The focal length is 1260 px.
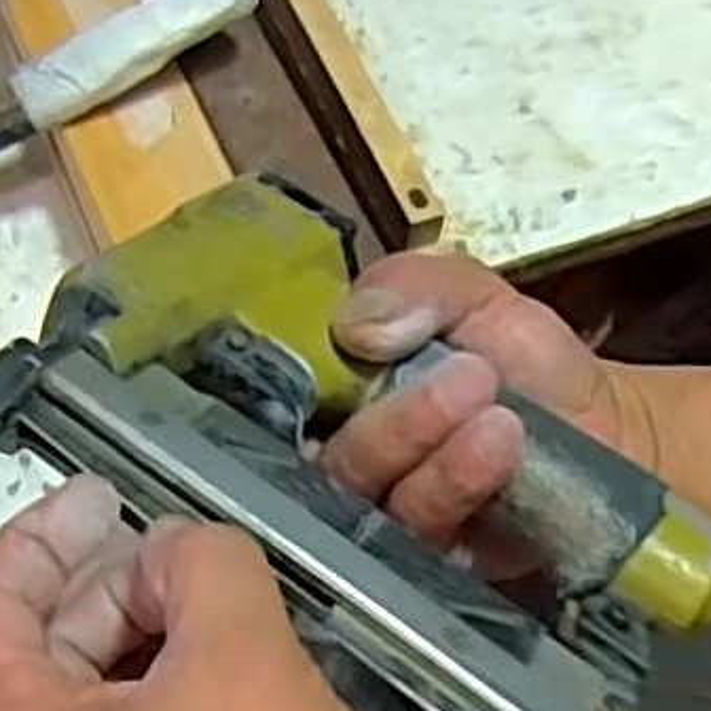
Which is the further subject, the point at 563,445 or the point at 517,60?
the point at 517,60

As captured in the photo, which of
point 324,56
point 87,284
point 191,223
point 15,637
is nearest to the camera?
point 15,637

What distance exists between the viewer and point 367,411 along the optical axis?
0.325 m

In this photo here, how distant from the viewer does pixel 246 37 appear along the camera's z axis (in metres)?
0.544

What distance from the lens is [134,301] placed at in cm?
30.5

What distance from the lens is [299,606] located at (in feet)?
0.883

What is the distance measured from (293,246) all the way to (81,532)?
4.73 inches

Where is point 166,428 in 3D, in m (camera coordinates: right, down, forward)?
(-0.042, 0.016, 0.278)

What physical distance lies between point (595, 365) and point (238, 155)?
220 millimetres

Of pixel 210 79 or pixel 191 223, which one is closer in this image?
pixel 191 223

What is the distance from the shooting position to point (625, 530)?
1.047 ft

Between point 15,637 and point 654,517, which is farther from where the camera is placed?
point 654,517

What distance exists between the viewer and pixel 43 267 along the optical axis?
1.842 feet

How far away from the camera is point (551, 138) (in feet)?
2.091

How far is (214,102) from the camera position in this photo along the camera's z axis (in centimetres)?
54.0

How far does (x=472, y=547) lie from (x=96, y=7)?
1.110 feet

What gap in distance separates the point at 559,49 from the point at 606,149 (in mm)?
68

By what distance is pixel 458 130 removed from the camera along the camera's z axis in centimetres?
63.2

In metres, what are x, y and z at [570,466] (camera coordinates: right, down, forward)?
(0.053, 0.027, 0.325)

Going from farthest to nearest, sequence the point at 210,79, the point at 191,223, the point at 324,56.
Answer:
the point at 324,56
the point at 210,79
the point at 191,223

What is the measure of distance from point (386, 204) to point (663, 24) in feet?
0.665

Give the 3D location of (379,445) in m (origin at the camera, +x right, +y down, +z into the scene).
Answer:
(0.006, 0.023, 0.323)

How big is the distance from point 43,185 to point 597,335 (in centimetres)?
74.0
